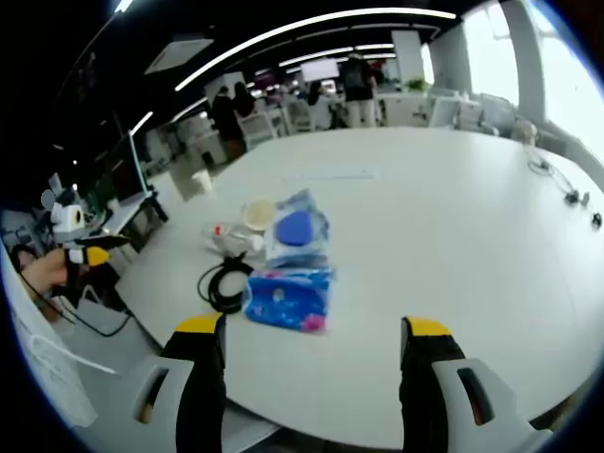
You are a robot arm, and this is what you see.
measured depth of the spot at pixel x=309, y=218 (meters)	0.43
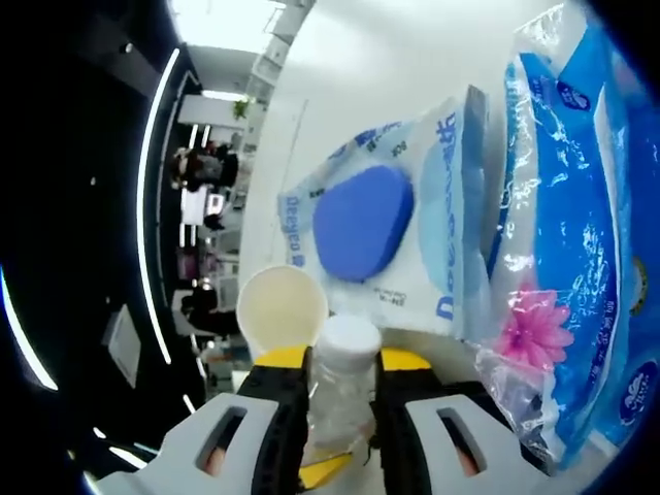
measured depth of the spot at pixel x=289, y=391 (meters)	0.07
